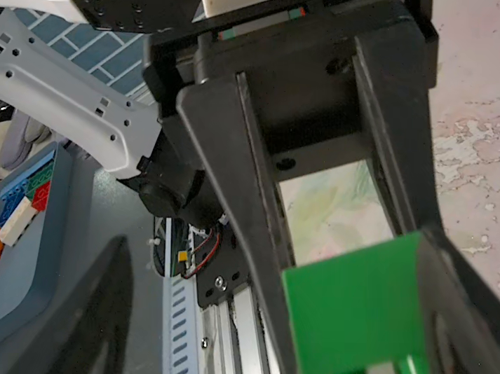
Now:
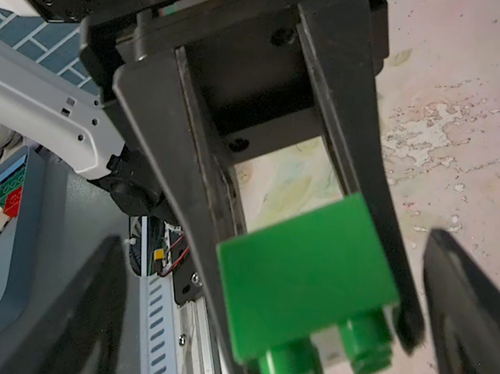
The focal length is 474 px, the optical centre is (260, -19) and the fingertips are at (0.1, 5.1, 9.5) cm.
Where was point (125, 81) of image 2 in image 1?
[189, 103]
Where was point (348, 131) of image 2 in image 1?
[403, 165]
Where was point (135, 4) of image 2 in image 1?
[195, 26]
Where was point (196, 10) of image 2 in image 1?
[255, 36]
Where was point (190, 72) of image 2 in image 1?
[250, 98]
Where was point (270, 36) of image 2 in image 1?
[325, 65]
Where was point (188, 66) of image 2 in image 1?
[248, 92]
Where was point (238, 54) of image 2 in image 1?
[290, 79]
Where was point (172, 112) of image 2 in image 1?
[234, 136]
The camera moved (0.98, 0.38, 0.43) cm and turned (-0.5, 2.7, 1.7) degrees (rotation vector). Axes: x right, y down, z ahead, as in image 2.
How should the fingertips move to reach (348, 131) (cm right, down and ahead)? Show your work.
Same point in image 1: (403, 165)
Lens distortion: small
Corrected for the turn = (403, 165) rotated by (0.5, -2.7, -1.7) degrees = (384, 154)
Disparity in x = 384 - 348 = 36 px
Pixels from centre = 384 - 260 = 124 px
Depth = (focal length * move right - pixels from centre * move ahead) / disparity = (474 * 0.98 - 124 * 0.43) / 36 = (464.52 - 53.32) / 36 = 411.2 / 36 = 11.4 cm
Right of the camera ≈ 2.1 cm
Down from the camera ≈ 3.4 cm
Offset = (right, down, depth) - fingertips = (2.1, 3.4, 11.4) - (0.1, 5.1, 9.5) = (2.0, -1.7, 1.9) cm
Would closing now pinch that exact spot? no
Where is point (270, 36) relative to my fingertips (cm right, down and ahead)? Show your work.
Same point in image 1: (325, 65)
Lens distortion: small
Corrected for the turn = (325, 65) rotated by (0.5, -2.7, -1.7) degrees = (305, 59)
Disparity in x = 305 - 270 = 35 px
Pixels from centre = 305 - 260 = 45 px
Depth = (focal length * move right - pixels from centre * move ahead) / disparity = (474 * 0.98 - 45 * 0.43) / 35 = (464.52 - 19.35) / 35 = 445.17 / 35 = 12.7 cm
Right of the camera = (x - centre x) * depth / focal length = (270 - 260) * 12.7 / 474 = 0.3 cm
Down from the camera = (y - centre y) * depth / focal length = (36 - (-19)) * 12.7 / 474 = 1.5 cm
Offset = (right, down, depth) - fingertips = (0.3, 1.5, 12.7) - (0.1, 5.1, 9.5) = (0.2, -3.6, 3.2) cm
Would closing now pinch that exact spot? no
